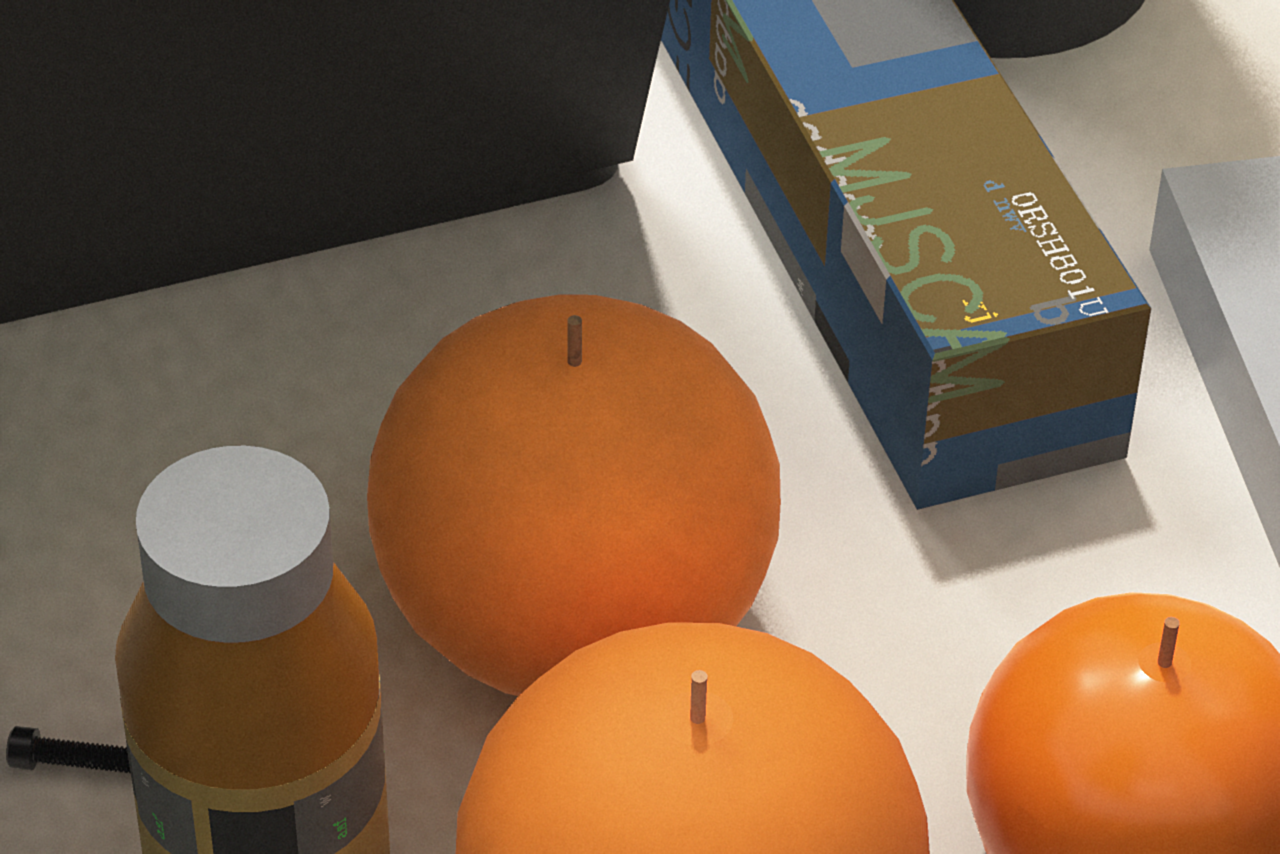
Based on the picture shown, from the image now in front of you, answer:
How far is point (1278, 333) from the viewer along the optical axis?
0.691 meters

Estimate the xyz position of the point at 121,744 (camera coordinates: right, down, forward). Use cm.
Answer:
(-9.5, 5.8, 64.3)

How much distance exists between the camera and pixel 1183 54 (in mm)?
787

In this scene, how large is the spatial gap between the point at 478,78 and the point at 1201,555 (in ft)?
0.560

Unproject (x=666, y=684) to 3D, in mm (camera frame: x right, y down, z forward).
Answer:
(4, 41, 561)

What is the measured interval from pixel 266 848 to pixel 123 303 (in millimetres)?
188

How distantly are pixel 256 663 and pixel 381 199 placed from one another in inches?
7.85

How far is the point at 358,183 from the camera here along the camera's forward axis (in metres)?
0.717

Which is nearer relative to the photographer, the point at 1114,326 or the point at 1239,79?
the point at 1114,326

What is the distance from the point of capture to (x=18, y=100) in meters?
0.648

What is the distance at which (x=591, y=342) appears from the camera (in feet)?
2.030

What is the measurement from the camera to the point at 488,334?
0.625 m

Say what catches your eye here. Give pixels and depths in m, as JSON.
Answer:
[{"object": "bottle", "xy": [249, 668], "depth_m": 0.545}]

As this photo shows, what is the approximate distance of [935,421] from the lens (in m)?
0.669

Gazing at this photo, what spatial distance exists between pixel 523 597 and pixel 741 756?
0.071 m

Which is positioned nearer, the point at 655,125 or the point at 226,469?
the point at 226,469

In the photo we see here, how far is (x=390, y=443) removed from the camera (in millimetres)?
624

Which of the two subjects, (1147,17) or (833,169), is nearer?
(833,169)
